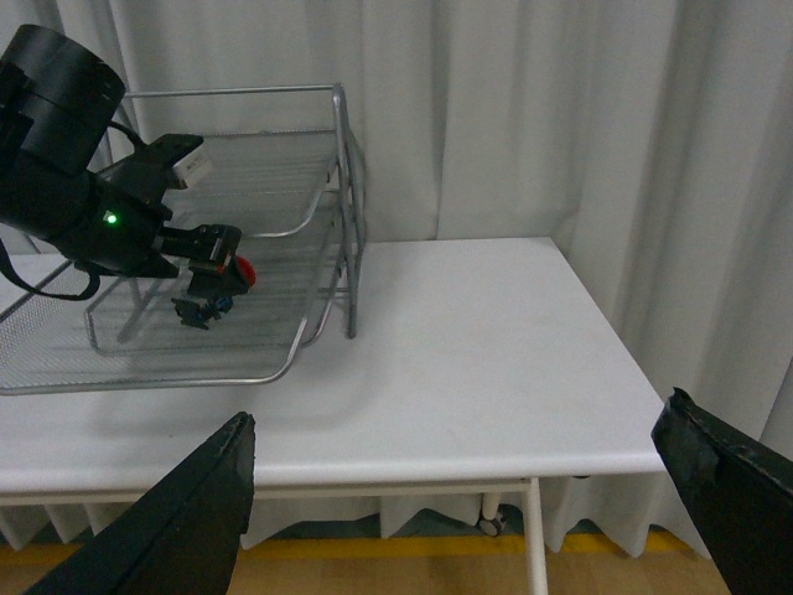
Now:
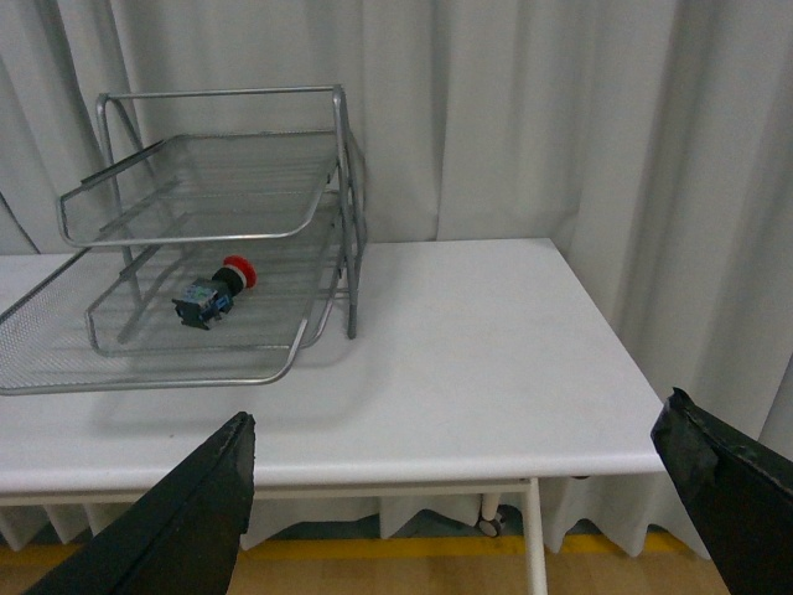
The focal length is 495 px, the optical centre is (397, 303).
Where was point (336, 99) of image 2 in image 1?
[336, 98]
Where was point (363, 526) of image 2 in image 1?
[364, 525]
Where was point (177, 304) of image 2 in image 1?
[177, 303]
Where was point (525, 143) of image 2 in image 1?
[526, 141]
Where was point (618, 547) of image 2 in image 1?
[619, 547]
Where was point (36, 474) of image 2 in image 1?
[35, 473]
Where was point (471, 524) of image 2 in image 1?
[472, 524]
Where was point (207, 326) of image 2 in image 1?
[206, 326]
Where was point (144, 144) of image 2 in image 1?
[143, 143]
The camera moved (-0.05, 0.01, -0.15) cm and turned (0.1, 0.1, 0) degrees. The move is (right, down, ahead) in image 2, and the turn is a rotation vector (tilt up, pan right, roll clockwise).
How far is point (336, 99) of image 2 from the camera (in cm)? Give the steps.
Match in image 1: (336, 98)
Lens distortion: small
With the camera's turn undone = (336, 98) rotated by (-0.1, -0.1, 0) degrees = (335, 99)
Parallax in x = 335 − 336 = -1 px, too small to triangulate
Estimated depth ≈ 54.4 cm
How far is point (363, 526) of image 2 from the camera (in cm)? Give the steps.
Match in image 1: (364, 525)
Lens distortion: small
With the camera's turn undone = (364, 525) rotated by (-0.1, -0.1, 0) degrees = (363, 526)
Parallax in x = 363 − 363 = 0 px, too small to triangulate
Estimated depth ≈ 112.9 cm
